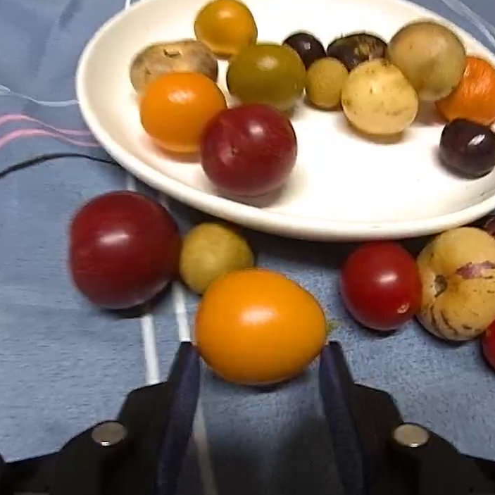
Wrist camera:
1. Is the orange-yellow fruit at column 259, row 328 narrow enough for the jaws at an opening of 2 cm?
No.
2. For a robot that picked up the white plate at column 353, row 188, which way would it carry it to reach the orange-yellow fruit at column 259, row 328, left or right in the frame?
left
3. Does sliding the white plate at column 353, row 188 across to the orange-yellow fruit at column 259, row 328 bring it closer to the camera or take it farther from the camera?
closer
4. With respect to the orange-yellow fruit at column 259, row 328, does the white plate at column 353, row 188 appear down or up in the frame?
up
